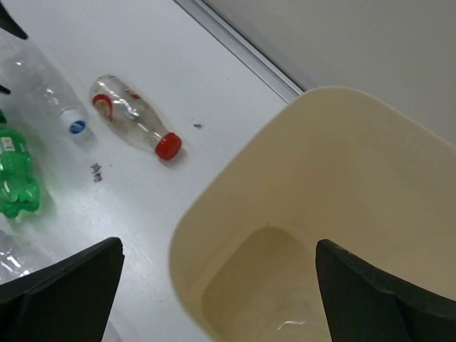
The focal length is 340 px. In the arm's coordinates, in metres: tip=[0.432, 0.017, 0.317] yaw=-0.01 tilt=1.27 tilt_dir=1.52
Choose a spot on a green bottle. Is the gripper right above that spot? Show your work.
Green bottle: pixel (13, 190)
Spot straight below the gripper: (198, 309)
Error right in the picture ≈ -0.237 m
Error up in the picture ≈ 0.132 m
Picture right, in the arm's axes = (cos(yaw), sin(yaw)) = (cos(-0.01), sin(-0.01)) = (1.000, -0.010)
Picture up, in the arm's axes = (-sin(yaw), cos(yaw)) = (0.010, 1.000)
Move = error right · picture right + error up · picture up = -0.237 · (1.000, -0.010) + 0.132 · (0.010, 1.000) = (-0.236, 0.134) m
New position = tip + move = (0.432, 0.017) + (-0.236, 0.134) = (0.196, 0.151) m
Distance to move = √((-0.236)² + 0.134²) = 0.271 m
Lined up (within 0.02 m)? 0.271 ≥ 0.02, so no
